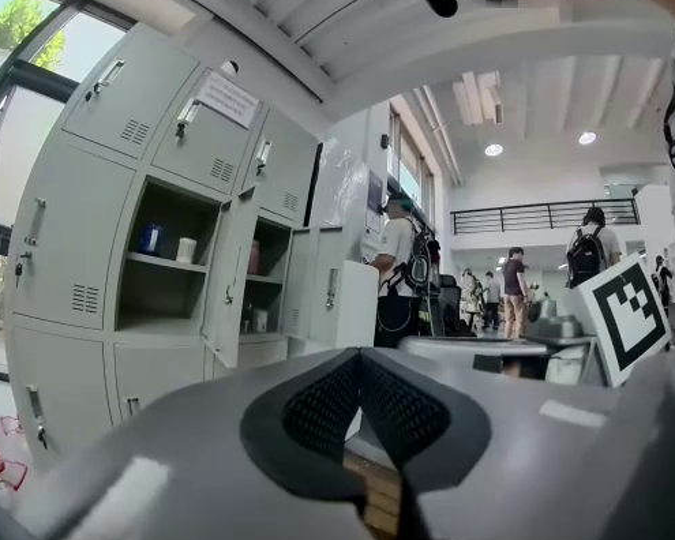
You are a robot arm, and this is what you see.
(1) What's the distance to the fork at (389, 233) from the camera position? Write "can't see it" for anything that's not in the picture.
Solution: can't see it
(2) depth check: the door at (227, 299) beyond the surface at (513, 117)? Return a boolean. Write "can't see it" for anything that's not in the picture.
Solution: False
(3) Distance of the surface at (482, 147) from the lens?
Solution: 4.31 m
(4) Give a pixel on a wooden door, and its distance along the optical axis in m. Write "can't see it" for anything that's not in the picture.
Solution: can't see it
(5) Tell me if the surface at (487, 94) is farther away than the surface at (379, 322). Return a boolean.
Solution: True
